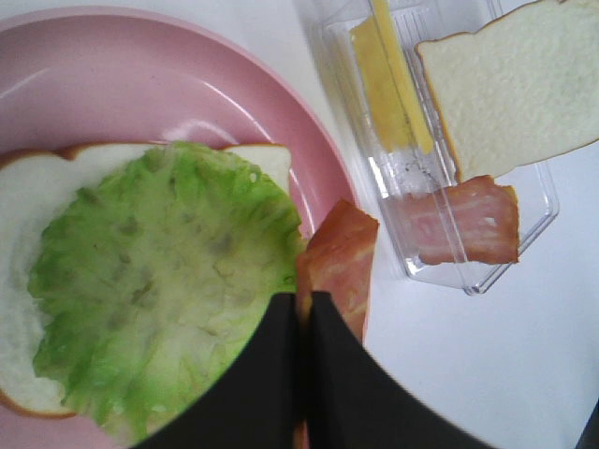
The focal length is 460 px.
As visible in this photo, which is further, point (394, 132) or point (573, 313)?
point (573, 313)

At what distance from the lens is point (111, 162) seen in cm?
17.2

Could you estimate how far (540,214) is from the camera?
346 millimetres

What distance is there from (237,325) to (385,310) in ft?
0.423

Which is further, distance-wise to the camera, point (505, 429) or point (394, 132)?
point (505, 429)

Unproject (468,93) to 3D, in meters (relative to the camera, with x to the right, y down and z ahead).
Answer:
(0.117, -0.076, 0.317)

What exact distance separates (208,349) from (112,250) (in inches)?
2.21

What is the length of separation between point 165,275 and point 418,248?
0.562ft

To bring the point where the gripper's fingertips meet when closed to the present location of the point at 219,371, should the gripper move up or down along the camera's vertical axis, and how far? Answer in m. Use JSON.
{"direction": "down", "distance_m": 0.037}

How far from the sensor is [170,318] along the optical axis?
0.569ft

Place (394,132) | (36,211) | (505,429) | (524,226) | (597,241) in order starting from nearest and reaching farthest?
1. (36,211)
2. (394,132)
3. (524,226)
4. (505,429)
5. (597,241)

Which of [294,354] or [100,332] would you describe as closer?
[294,354]

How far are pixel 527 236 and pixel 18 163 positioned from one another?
30.3 centimetres

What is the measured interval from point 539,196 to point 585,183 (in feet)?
0.701

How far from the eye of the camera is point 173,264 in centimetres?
17.5

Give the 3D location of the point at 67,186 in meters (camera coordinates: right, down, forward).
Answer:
(-0.080, -0.006, 0.162)

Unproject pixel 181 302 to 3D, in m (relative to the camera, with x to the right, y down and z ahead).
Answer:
(-0.044, 0.038, 0.176)

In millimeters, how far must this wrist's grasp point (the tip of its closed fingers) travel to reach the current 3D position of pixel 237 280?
78

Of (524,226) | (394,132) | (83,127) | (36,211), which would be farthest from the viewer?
(524,226)

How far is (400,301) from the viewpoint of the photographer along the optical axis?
0.304 meters

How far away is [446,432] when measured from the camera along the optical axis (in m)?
0.062

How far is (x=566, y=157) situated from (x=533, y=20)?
23.8 cm

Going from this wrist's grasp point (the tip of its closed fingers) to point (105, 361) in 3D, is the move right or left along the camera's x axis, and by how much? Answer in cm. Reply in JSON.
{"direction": "left", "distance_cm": 6.6}

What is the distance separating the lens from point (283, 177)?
0.221 metres

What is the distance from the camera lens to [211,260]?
0.186 m

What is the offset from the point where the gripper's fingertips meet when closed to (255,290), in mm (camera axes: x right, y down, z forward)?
(-18, 6, 80)

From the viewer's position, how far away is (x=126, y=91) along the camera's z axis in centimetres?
19.6
